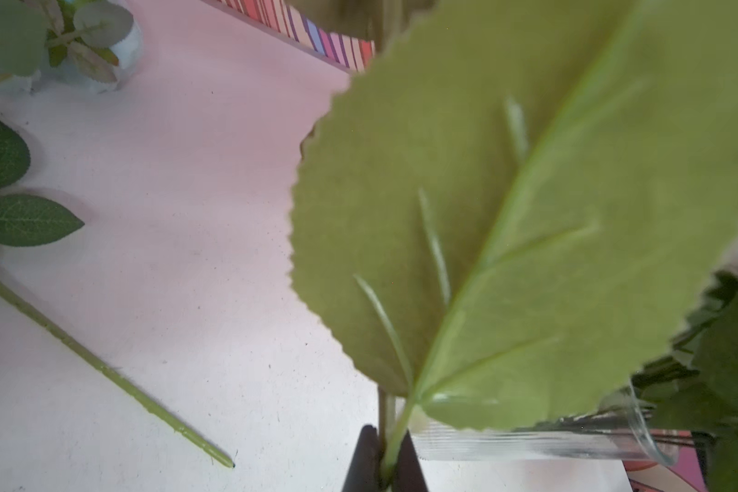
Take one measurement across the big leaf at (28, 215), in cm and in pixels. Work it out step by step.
Real size ≈ 2.9 cm
Edges: (27, 195), (30, 246)
Size in pixels = √((30 − 27)² + (246 − 195)²) = 51 px
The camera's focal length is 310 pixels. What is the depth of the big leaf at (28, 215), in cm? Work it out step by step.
Depth = focal length × real size / size in pixels = 310 × 2.9 / 51 = 17.6 cm
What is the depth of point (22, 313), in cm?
17.6
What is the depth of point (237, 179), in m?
0.285
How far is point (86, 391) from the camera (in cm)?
18.1
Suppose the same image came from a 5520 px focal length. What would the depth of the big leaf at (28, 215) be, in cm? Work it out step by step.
Depth = focal length × real size / size in pixels = 5520 × 2.9 / 51 = 313.9 cm
